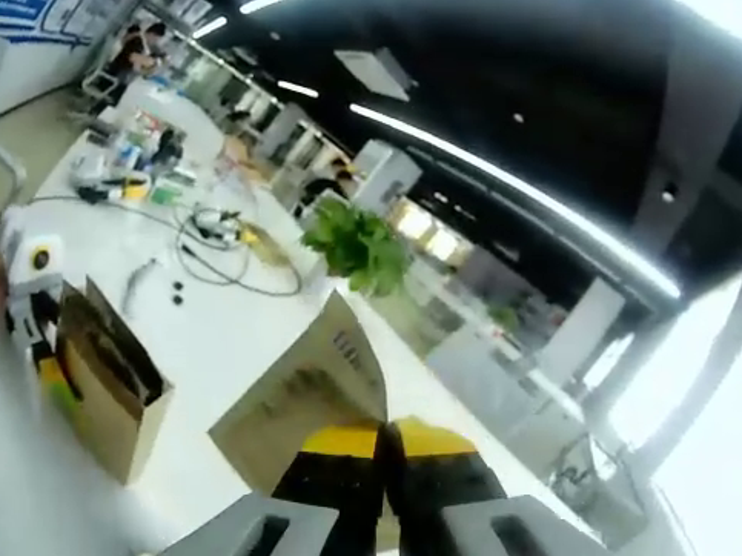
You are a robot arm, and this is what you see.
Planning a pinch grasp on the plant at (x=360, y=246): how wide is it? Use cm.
19.6
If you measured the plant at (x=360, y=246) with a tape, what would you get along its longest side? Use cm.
30.2
